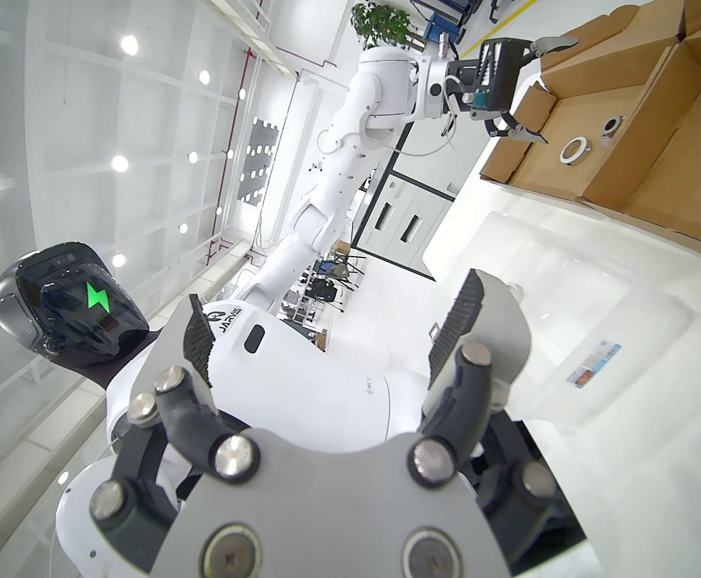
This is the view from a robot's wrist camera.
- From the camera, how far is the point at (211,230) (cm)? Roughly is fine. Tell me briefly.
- Estimated at 649 cm.
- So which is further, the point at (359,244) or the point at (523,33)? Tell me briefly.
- The point at (523,33) is the farther one.
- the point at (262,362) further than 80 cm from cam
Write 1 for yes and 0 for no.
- 0
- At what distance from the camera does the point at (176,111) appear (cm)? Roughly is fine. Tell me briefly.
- The point at (176,111) sits about 419 cm away.
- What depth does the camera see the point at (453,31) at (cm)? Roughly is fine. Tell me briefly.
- The camera is 367 cm from the point at (453,31).
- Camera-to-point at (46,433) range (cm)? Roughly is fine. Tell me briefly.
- Somewhere near 340 cm.
